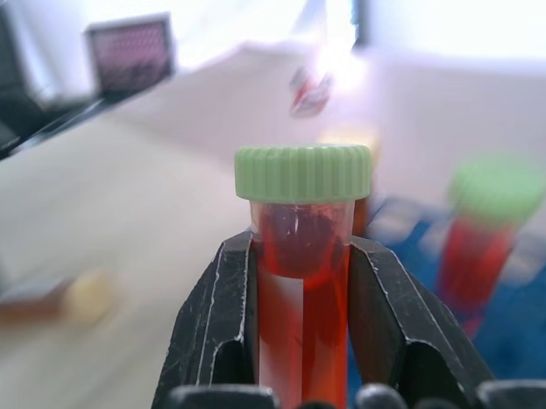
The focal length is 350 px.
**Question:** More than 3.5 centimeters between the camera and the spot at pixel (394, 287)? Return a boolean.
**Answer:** True

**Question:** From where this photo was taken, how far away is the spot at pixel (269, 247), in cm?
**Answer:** 8.2 centimeters.

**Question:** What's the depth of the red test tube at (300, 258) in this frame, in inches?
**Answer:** Roughly 3.1 inches from the viewpoint.

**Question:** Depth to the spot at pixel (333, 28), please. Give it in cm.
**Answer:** Somewhere near 89.4 centimeters.

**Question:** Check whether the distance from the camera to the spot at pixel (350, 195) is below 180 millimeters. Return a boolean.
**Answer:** True

